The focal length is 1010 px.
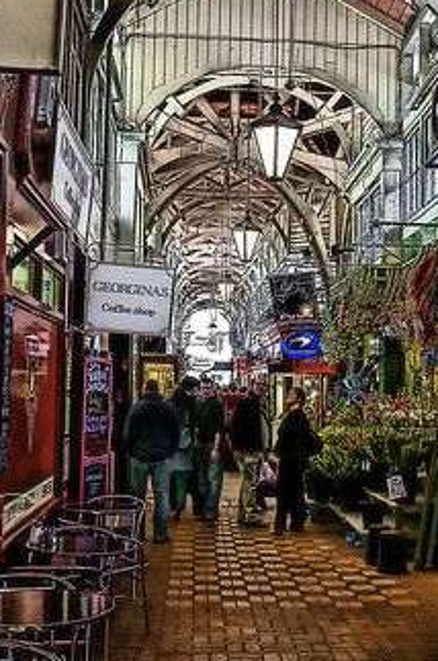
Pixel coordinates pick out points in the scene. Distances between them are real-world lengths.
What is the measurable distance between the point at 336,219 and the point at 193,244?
1652 centimetres

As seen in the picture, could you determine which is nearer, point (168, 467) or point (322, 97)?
point (168, 467)

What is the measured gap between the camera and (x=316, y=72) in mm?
14632

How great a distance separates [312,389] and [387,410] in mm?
12093

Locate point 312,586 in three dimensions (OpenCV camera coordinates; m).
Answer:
(0.78, 2.14, 8.48)

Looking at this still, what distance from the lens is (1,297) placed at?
20.5 feet

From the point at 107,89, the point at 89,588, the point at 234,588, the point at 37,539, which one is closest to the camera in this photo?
the point at 89,588

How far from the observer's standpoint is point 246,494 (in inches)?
489

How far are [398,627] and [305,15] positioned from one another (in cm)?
1024

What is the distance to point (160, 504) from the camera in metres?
10.5

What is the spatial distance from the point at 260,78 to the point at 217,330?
5150 cm

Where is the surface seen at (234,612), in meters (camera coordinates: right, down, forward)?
(0.12, 2.10, 7.57)

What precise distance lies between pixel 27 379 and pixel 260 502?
6.08 m

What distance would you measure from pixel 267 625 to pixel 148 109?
9464 mm

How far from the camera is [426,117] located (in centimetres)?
1286

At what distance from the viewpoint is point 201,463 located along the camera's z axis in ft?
42.1

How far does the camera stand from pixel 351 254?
18341mm

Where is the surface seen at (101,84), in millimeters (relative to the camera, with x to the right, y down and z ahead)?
(-1464, -3063, 12518)

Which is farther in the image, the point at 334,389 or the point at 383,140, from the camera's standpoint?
the point at 334,389

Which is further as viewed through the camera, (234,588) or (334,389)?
(334,389)

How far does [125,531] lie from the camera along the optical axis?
7.90 metres

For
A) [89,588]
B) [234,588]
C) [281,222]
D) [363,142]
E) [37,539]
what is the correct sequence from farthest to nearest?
1. [281,222]
2. [363,142]
3. [234,588]
4. [37,539]
5. [89,588]

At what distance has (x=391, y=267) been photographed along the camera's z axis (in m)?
13.6
